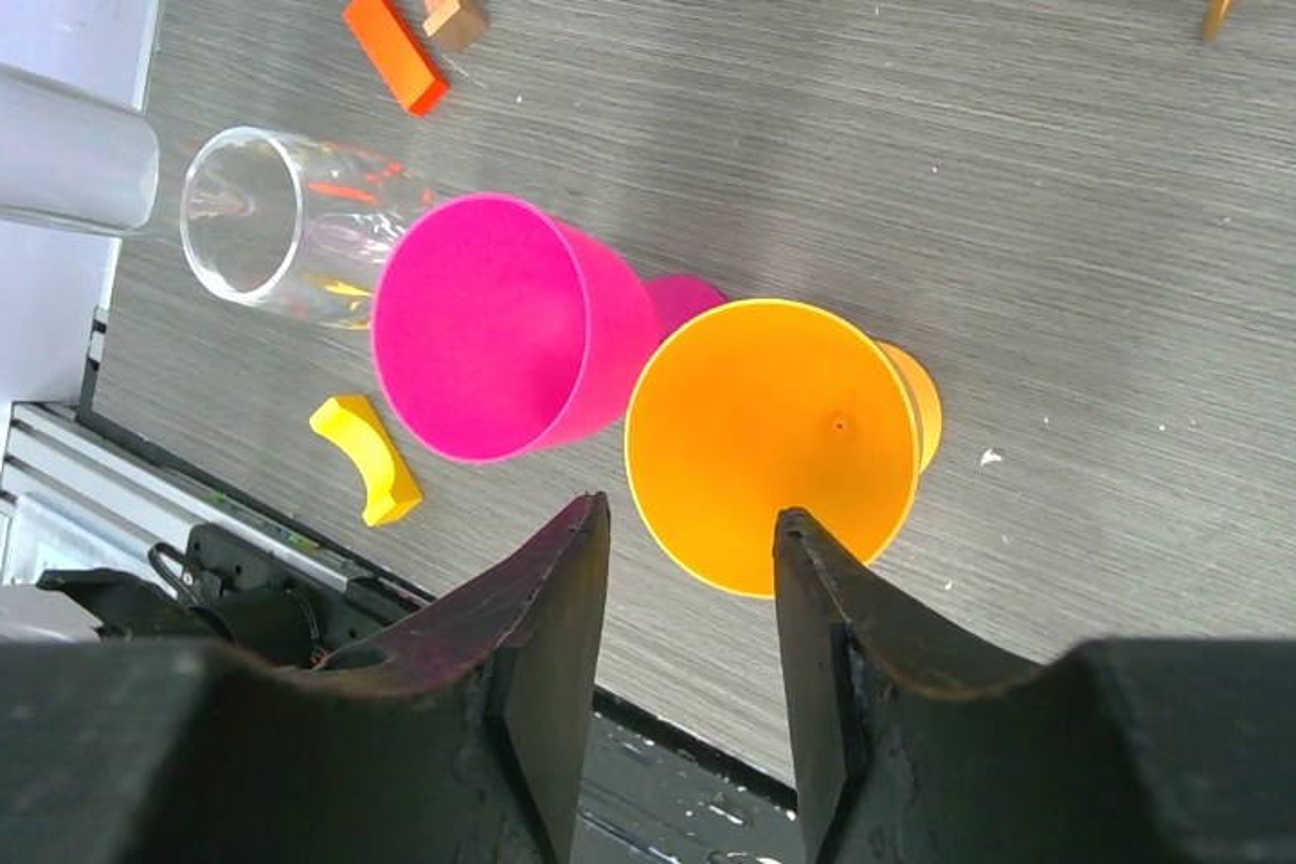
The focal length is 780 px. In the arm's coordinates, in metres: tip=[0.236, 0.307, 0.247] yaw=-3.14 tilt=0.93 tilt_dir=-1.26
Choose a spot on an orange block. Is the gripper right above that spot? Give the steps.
Orange block: pixel (431, 89)
Where the gripper would land: (882, 464)
Error right in the image ≈ -0.246 m
Error up in the image ≈ 0.205 m
Image right, in the arm's axes = (cos(yaw), sin(yaw)) = (cos(-3.14), sin(-3.14)) = (-1.000, -0.002)
Image up, in the arm's axes = (-sin(yaw), cos(yaw)) = (0.002, -1.000)
Move = error right · image right + error up · image up = -0.246 · (-1.000, -0.002) + 0.205 · (0.002, -1.000) = (0.246, -0.205) m
New position = tip + move = (0.236, 0.307) + (0.246, -0.205) = (0.482, 0.102) m
Distance to move = √(0.246² + (-0.205)²) = 0.320 m
Lined up (within 0.02 m)? 0.320 ≥ 0.02, so no
